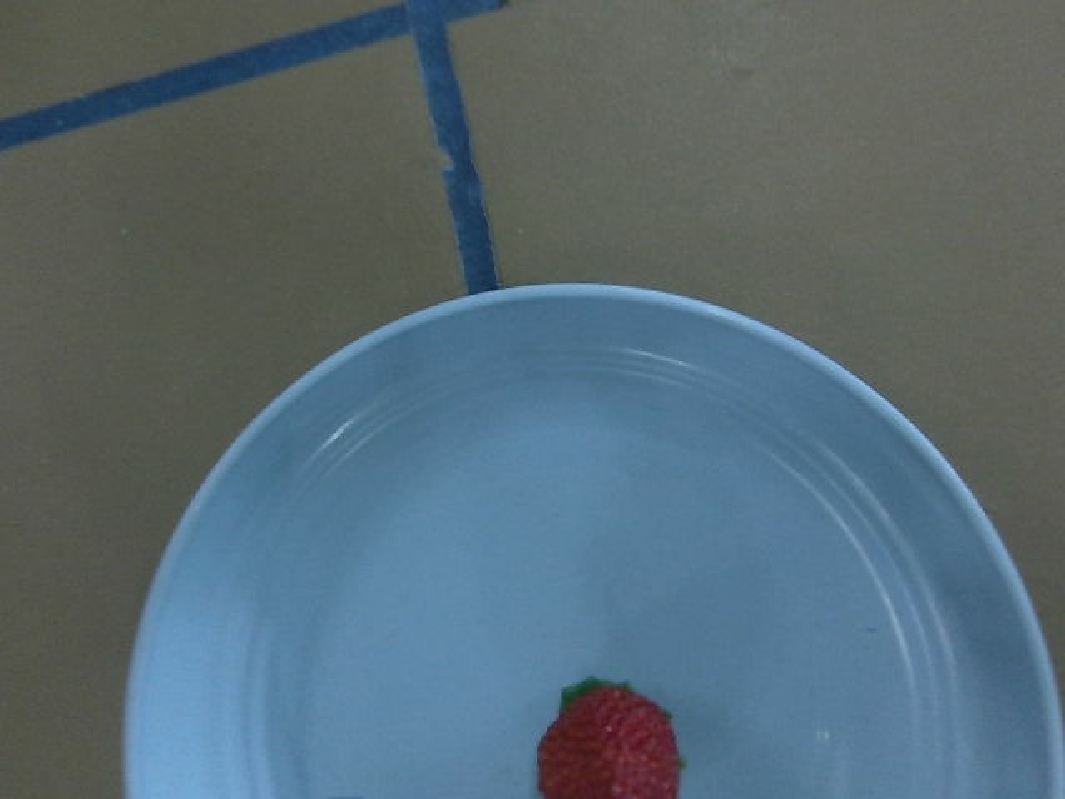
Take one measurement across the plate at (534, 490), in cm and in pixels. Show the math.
True size ≈ 18.7 cm
Opposite edges: (172, 541), (999, 541)
Size in the image = 999 - 172 = 827 px
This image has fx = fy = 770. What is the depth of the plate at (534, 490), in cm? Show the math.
Depth = focal length × true size / size in the image = 770 × 18.7 / 827 = 17.4 cm
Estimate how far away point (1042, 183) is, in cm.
19.0
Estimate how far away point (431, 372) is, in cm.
18.6
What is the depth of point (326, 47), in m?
0.218
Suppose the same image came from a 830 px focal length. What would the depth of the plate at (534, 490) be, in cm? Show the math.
Depth = focal length × true size / size in the image = 830 × 18.7 / 827 = 18.8 cm
